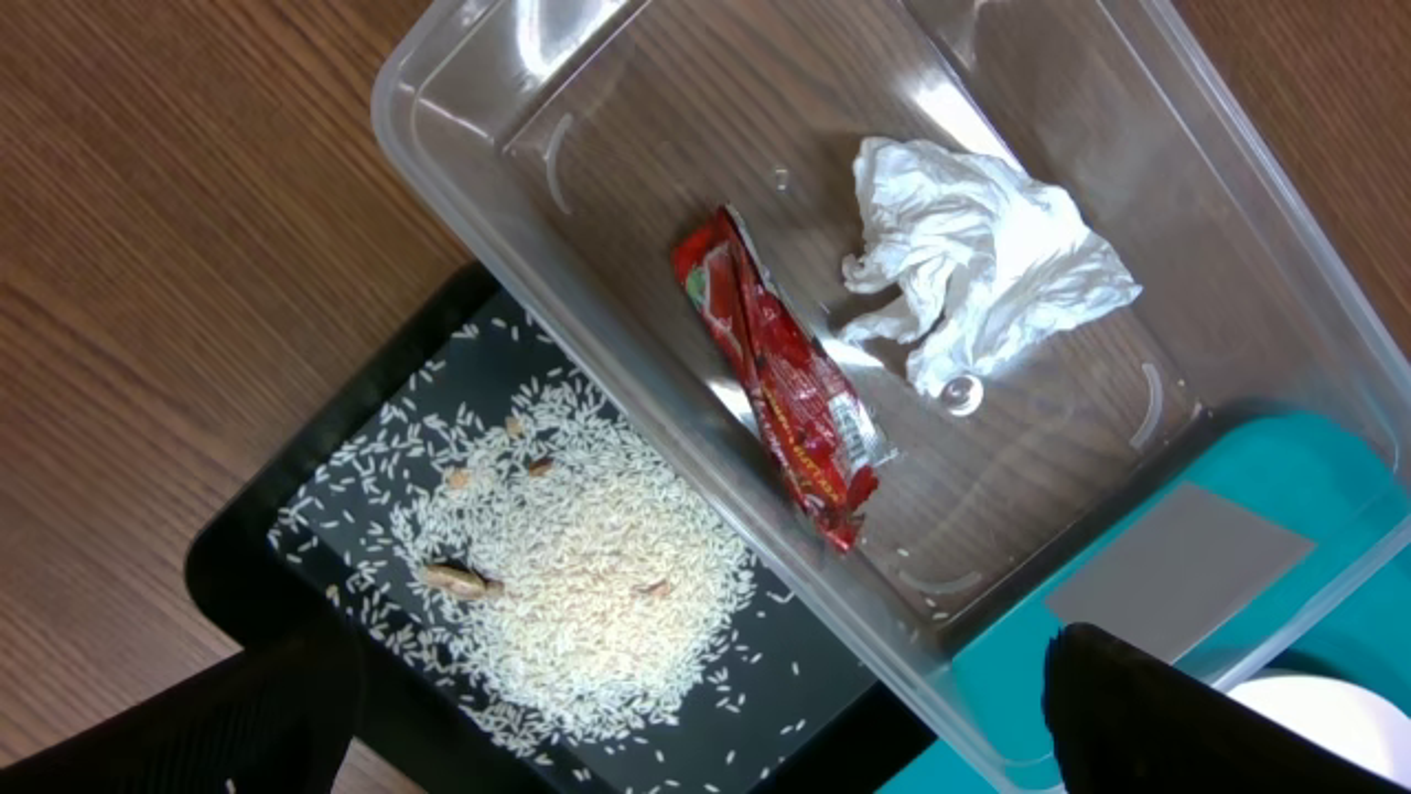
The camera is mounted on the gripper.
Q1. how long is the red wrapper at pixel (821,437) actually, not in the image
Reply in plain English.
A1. Around 13.2 cm, longest side.

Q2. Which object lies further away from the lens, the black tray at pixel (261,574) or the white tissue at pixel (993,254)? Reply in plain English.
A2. The more distant is the black tray.

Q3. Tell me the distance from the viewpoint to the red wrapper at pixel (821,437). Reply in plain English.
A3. About 29.0 cm.

